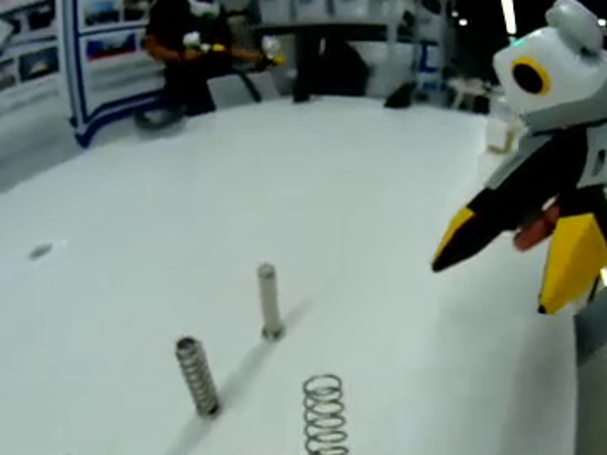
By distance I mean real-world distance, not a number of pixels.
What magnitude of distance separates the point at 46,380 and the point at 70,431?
0.200ft

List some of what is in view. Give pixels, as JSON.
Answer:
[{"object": "loose spring", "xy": [324, 425]}, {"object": "person", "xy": [193, 24]}]

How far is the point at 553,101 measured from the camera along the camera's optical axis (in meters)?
0.17

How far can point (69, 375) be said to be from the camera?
0.22 m

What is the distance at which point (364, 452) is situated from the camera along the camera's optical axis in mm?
170

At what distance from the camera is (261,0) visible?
96.51 inches

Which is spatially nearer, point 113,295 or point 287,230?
point 113,295

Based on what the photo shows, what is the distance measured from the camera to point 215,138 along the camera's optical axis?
89.1 centimetres

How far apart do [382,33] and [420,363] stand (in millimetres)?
2627

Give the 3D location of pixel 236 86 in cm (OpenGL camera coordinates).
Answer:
(-29.6, 63.3, -150.1)

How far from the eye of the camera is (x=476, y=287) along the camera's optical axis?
1.009 ft

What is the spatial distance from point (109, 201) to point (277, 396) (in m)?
0.47

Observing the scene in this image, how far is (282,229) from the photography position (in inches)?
16.33

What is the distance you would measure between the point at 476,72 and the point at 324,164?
19.467ft

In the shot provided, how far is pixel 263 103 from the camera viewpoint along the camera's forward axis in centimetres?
158.2

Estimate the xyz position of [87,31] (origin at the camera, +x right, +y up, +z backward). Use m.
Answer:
(-1.304, 1.273, -1.701)

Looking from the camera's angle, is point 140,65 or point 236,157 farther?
point 140,65

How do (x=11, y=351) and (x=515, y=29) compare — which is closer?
(x=11, y=351)
